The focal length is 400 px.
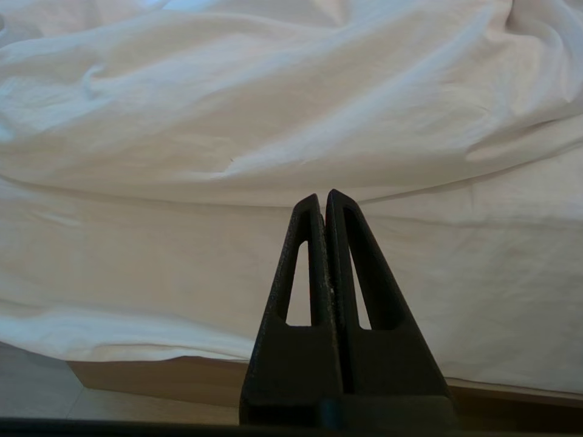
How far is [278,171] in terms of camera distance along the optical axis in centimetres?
34.7

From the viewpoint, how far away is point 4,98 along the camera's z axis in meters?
0.377

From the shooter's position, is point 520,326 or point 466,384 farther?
point 466,384

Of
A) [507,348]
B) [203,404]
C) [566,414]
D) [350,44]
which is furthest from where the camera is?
[203,404]

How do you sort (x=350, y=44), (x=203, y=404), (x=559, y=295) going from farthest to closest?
(x=203, y=404)
(x=559, y=295)
(x=350, y=44)

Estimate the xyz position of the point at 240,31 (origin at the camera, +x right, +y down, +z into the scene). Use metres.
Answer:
(-0.050, -0.182, 0.388)

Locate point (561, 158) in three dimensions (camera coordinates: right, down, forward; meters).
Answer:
(0.252, -0.056, 0.371)

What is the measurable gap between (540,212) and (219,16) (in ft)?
1.156

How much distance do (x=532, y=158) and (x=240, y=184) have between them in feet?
0.881

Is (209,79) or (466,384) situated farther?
(466,384)

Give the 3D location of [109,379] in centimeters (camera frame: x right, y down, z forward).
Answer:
(-34.1, 30.0, 73.2)

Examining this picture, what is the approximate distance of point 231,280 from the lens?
17.71 inches

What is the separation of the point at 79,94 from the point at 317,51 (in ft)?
0.727

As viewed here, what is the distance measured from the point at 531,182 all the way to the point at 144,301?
1.464 ft

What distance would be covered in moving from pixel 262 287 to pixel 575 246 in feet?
1.008

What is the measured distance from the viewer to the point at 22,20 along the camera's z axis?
0.405 metres

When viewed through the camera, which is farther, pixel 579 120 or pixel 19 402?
pixel 19 402

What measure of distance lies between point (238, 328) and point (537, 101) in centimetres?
39.2

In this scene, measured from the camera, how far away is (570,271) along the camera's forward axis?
0.367 metres

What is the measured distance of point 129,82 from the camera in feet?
1.165

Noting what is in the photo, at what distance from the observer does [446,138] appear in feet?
1.069

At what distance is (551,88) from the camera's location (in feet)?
1.129

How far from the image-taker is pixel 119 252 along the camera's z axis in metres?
0.455
